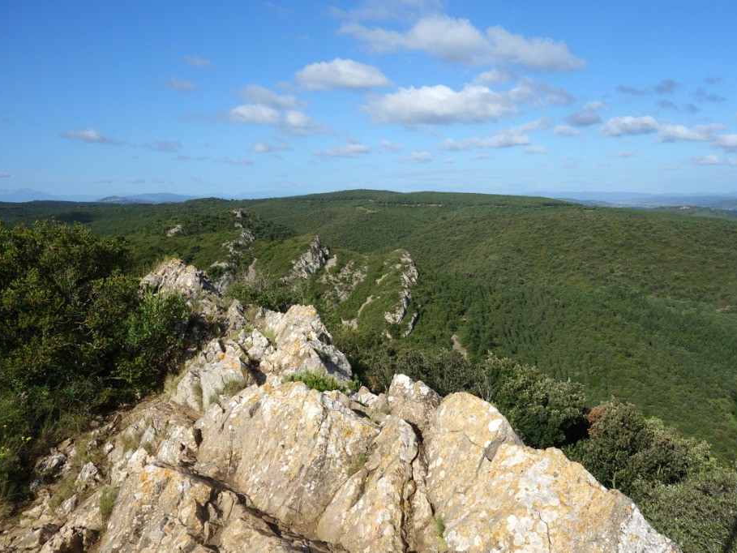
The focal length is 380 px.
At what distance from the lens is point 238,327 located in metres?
14.1

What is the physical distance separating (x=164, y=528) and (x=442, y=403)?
5357 millimetres

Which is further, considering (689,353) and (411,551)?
(689,353)

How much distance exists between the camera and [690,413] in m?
57.8

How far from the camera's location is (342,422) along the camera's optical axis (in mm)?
7939

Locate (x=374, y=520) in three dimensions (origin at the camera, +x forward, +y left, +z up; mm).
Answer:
(6189, -105, -3960)

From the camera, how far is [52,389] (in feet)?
31.4

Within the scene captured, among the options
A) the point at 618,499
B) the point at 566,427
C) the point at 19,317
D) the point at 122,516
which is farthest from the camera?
the point at 566,427

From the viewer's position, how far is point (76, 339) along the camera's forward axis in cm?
1019

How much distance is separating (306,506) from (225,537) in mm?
1413

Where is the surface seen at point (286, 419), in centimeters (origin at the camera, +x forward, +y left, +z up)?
(801, 167, -298)

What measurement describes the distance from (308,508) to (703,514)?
15.1 m

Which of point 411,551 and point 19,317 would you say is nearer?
point 411,551

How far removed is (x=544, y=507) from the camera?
5628 mm

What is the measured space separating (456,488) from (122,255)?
42.1 ft

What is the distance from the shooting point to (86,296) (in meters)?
11.2

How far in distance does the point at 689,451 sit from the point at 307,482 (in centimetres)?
2391

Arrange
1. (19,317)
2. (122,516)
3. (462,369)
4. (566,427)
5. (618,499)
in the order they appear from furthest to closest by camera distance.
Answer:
(462,369), (566,427), (19,317), (122,516), (618,499)

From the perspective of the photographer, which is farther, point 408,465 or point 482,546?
point 408,465

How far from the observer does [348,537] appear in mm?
6176

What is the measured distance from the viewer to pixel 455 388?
24597mm

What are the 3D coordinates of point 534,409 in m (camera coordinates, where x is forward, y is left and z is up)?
(18.65, -8.27, -6.61)

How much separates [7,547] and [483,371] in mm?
24076
